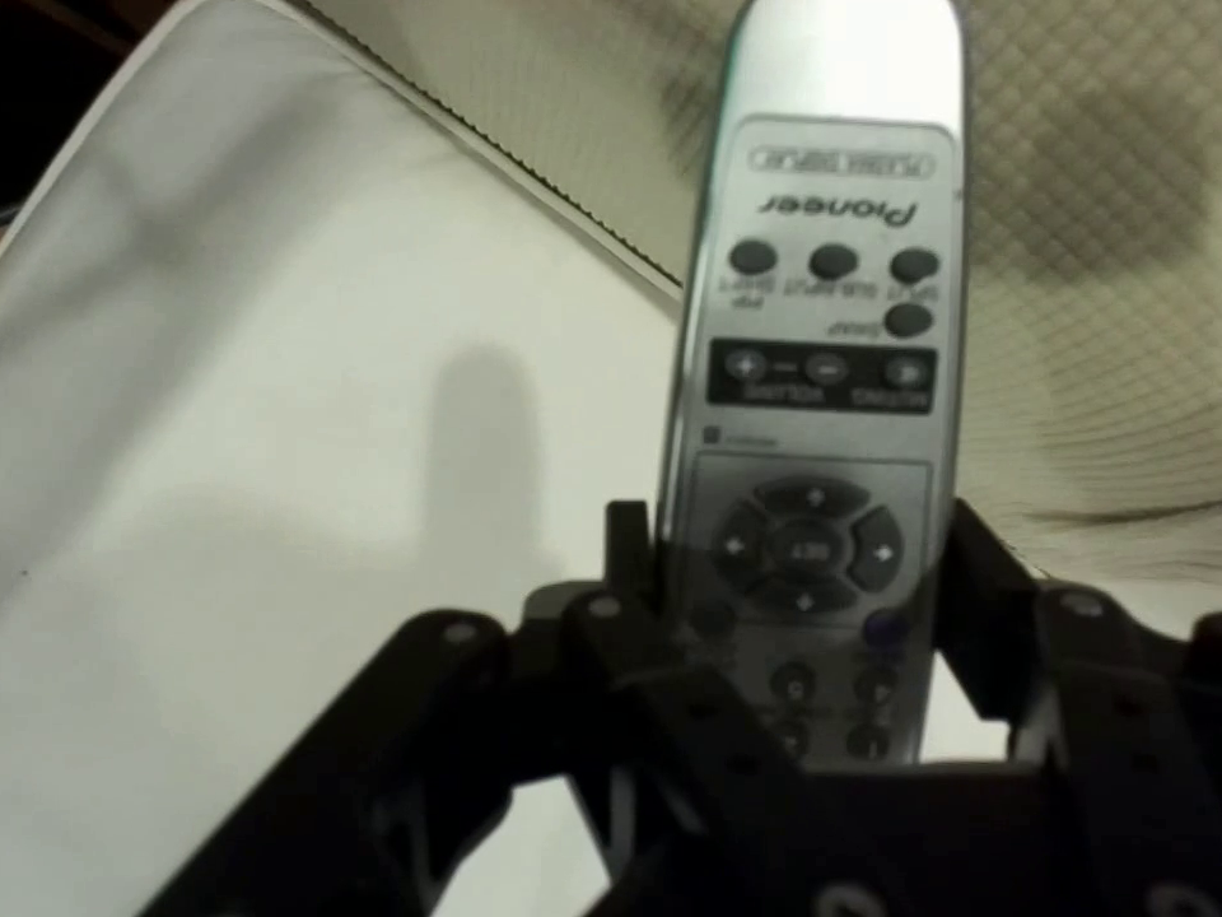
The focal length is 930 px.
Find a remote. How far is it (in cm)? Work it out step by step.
Location: (831, 190)
Edges: (675, 361), (958, 395)
Size in pixels = sqrt((958 - 675)^2 + (395 - 361)^2) = 285 px
Real size ≈ 4.3 cm
Depth = focal length * real size / size in pixels = 930 * 4.3 / 285 = 14.0 cm
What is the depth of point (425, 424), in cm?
42.4
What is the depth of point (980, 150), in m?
0.253
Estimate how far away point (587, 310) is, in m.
0.422
